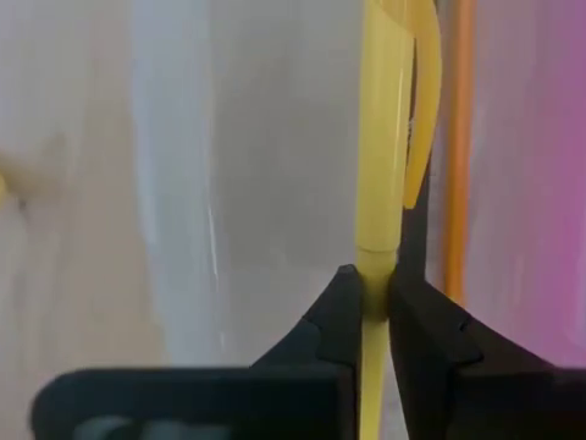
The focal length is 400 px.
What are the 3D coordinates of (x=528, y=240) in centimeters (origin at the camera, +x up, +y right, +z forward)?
(-0.8, 8.8, 14.0)

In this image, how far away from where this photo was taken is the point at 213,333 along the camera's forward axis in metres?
0.149

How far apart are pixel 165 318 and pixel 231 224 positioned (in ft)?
0.143

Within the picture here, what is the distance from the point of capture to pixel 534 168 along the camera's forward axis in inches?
5.37

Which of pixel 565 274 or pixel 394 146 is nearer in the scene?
pixel 394 146

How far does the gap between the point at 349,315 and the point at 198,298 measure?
0.088 metres

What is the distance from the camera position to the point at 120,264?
0.148 m

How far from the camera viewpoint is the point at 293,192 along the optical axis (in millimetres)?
141

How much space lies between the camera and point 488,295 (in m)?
0.144

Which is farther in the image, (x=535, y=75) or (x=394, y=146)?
(x=535, y=75)

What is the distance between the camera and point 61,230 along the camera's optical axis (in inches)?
5.74

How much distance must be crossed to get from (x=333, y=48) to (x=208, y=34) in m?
0.042

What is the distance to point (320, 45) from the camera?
5.23 inches

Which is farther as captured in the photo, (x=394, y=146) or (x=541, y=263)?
(x=541, y=263)

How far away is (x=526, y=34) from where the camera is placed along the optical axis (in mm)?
129

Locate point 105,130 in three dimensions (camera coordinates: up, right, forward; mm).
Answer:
(31, -63, 140)

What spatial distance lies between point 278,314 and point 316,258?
0.083 feet

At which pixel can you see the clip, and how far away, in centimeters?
(427, 104), 12.6 centimeters
